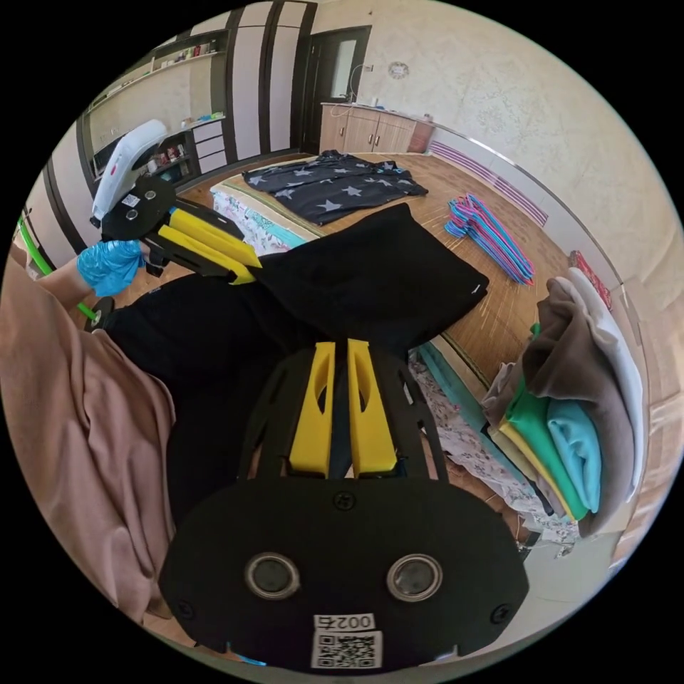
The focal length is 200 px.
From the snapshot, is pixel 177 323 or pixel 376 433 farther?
pixel 177 323

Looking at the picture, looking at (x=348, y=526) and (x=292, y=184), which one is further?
(x=292, y=184)

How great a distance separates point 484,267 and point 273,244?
0.527 metres

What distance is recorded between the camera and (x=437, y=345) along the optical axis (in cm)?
28.5

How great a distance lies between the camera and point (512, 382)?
21.0 cm

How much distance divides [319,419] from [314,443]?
0.010m

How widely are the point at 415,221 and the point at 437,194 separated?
0.412 m

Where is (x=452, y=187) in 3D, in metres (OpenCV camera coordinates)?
(0.530, -0.778, 0.713)

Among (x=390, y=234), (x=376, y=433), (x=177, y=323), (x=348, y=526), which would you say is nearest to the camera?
(x=348, y=526)

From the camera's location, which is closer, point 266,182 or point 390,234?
point 390,234

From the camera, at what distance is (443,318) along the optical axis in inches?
11.43

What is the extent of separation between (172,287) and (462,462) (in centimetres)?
70.5

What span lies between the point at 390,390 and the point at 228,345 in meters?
0.188

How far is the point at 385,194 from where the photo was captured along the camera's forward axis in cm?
48.9

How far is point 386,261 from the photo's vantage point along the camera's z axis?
0.319m

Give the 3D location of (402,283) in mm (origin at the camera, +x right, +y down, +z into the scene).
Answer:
(92, -100, 302)

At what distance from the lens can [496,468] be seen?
312mm

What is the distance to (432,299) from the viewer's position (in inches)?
11.78

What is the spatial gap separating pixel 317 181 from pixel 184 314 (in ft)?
1.802

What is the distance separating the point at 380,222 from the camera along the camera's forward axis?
0.357 metres

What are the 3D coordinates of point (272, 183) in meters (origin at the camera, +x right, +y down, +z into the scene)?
(-0.212, -0.479, 0.451)

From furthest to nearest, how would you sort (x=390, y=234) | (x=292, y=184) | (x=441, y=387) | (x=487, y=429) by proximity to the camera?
1. (x=292, y=184)
2. (x=390, y=234)
3. (x=441, y=387)
4. (x=487, y=429)

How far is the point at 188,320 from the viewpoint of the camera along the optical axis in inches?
7.14
